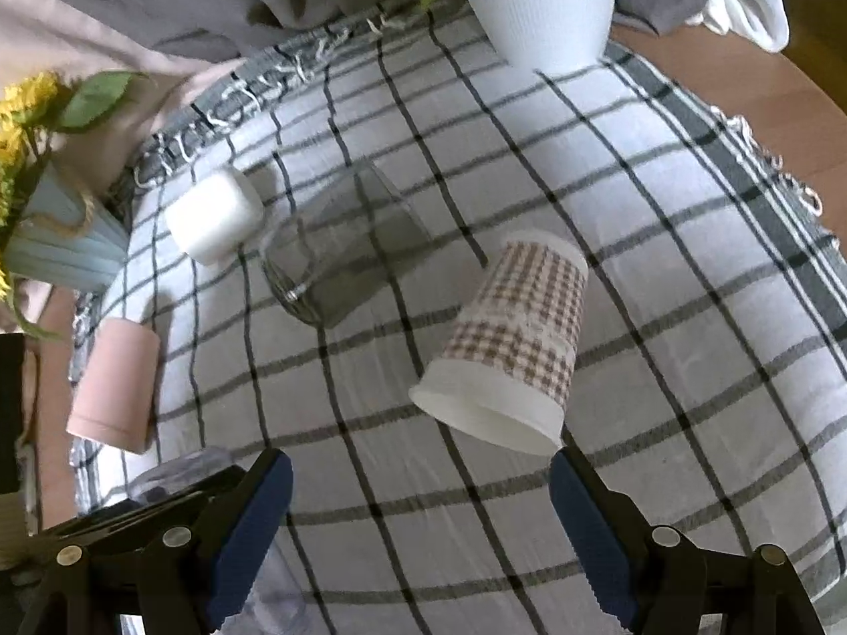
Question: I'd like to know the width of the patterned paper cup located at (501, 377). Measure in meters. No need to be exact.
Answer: I'd put it at 0.05 m.

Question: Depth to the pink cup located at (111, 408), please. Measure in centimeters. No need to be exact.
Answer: Looks like 25 cm.

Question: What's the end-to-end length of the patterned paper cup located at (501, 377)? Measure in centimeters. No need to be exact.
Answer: It comes to about 10 cm.

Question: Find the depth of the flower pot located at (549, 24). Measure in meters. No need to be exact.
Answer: Maybe 0.23 m.

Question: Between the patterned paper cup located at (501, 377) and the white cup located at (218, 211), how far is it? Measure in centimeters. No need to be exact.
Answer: Roughly 25 cm in a straight line.

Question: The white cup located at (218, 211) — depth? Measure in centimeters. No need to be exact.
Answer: The white cup located at (218, 211) sits about 27 cm away.

